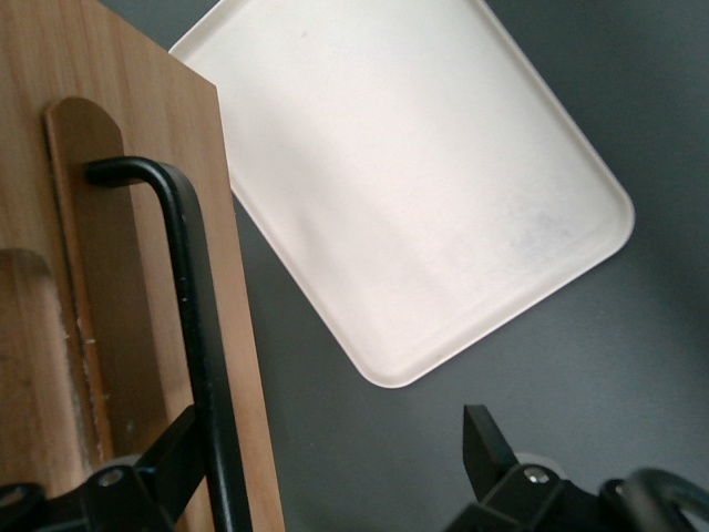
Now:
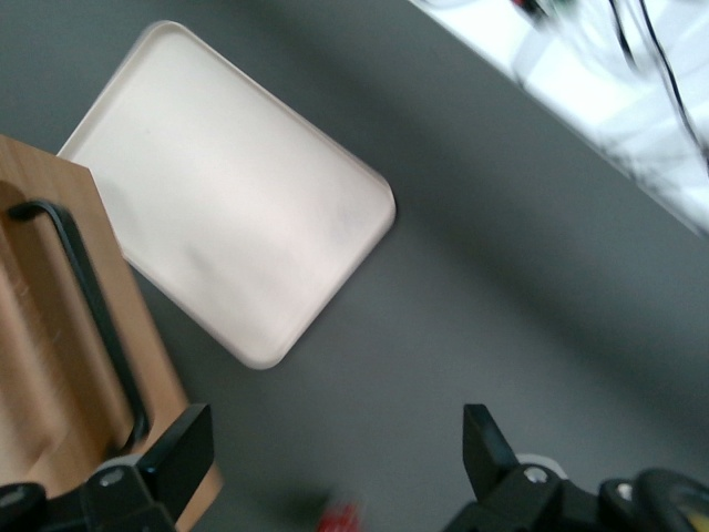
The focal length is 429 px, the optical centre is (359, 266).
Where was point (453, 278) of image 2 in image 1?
[675, 353]
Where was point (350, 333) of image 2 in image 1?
[505, 380]
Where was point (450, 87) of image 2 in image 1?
out of view
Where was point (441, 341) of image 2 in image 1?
[626, 429]
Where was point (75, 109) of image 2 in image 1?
out of view
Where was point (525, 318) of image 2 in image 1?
out of view
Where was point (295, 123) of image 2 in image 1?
[517, 73]
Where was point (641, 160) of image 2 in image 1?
out of view
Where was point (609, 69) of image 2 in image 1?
out of view
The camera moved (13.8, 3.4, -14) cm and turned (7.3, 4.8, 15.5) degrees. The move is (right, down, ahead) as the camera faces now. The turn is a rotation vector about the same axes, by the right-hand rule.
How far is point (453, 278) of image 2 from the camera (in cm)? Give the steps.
Match in image 1: (675, 353)
Lens distortion: small
With the camera's turn undone = (675, 353) rotated by (-7.3, -4.8, -15.5) degrees = (647, 323)
Disparity in x = 647 - 453 = 194 px
Pixels from centre = 647 - 359 = 288 px
Depth = (focal length * move right - pixels from centre * move ahead) / disparity = (429 * 13.8 - 288 * (-14)) / 194 = (5920.2 - (-4032)) / 194 = 9952.2 / 194 = 51.3 cm
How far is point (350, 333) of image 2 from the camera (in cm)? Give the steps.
Match in image 1: (505, 380)
Lens distortion: small
With the camera's turn undone = (505, 380) rotated by (-7.3, -4.8, -15.5) degrees = (503, 397)
Disparity in x = 503 - 350 = 153 px
Pixels from centre = 503 - 359 = 144 px
Depth = (focal length * move right - pixels from centre * move ahead) / disparity = (429 * 13.8 - 144 * (-14)) / 153 = (5920.2 - (-2016)) / 153 = 7936.2 / 153 = 51.9 cm
